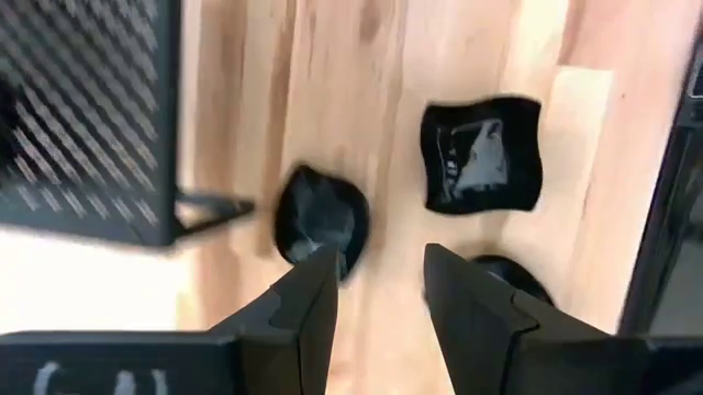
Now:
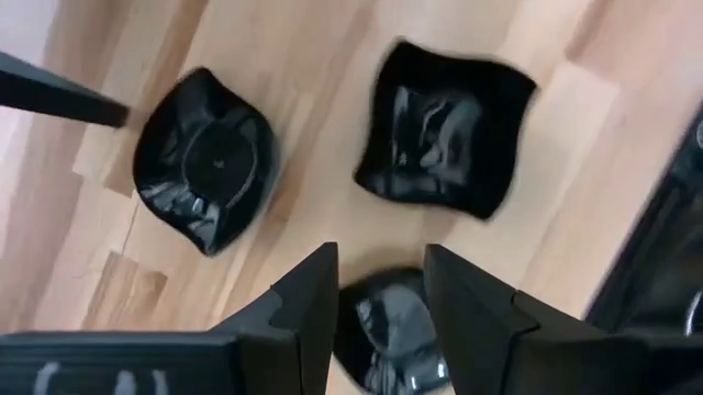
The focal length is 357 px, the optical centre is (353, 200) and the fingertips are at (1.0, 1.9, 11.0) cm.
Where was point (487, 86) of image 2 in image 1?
[501, 115]
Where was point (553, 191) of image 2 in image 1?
[578, 171]
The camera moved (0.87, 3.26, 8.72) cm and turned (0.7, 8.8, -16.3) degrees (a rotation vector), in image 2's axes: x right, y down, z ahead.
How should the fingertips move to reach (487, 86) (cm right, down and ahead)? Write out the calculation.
Match in image 1: (501, 115)
Lens distortion: small
Without the rotation = (501, 115) rotated by (-0.7, -8.8, 16.3) degrees = (457, 159)
Shift in y = 159 − 86 = 73 px
Pixels from centre = 159 − 200 = -41 px
Depth = (focal length × move down − pixels from centre × move ahead) ÷ shift = (357 × 3.26 − (-41) × 8.72) ÷ 73 = (1163.82 − (-357.52)) ÷ 73 = 1521.34 ÷ 73 = 20.8 cm
Right of the camera = (x − centre x) × depth ÷ focal length = (487 − 353) × 20.8 ÷ 357 = 7.8 cm
Down from the camera = (y − centre y) × depth ÷ focal length = (86 − 200) × 20.8 ÷ 357 = -6.6 cm
Offset = (right, down, depth) − fingertips = (7.8, -6.6, 20.8) − (1.0, 1.9, 11.0) = (6.8, -8.5, 9.8) cm
Between the fingers? no
